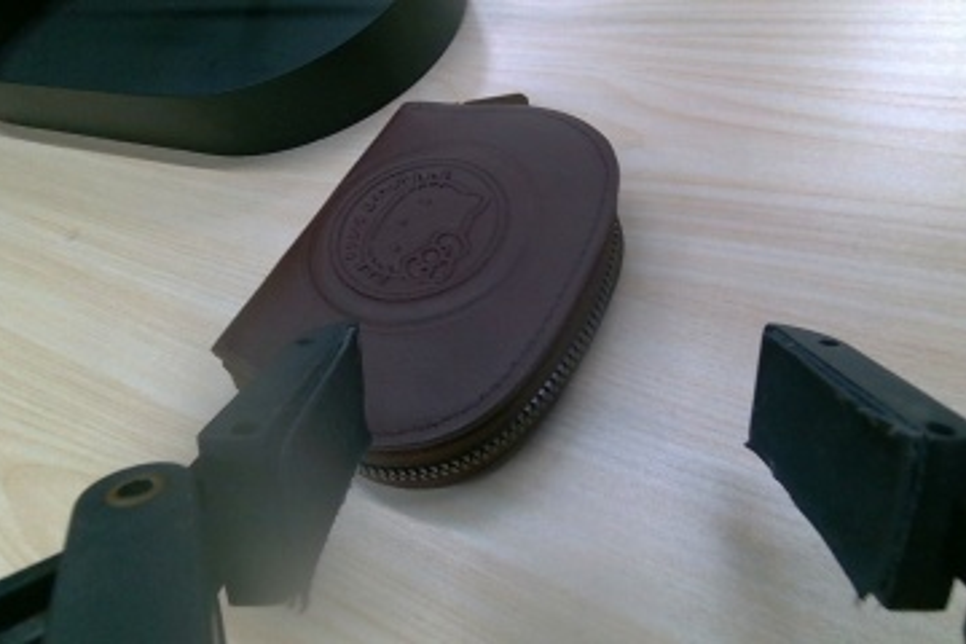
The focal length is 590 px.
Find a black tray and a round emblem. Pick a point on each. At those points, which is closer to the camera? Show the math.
Black tray: at (103, 57), depth ≈ 30.2 cm
Round emblem: at (417, 234), depth ≈ 15.2 cm
Depths: 15.2 < 30.2
Closer: round emblem
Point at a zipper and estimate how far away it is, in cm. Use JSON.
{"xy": [433, 476], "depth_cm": 13.2}
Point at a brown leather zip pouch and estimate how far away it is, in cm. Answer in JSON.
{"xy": [457, 248], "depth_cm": 14.6}
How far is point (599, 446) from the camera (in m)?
0.141
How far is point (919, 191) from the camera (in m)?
0.155
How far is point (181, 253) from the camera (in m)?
0.210
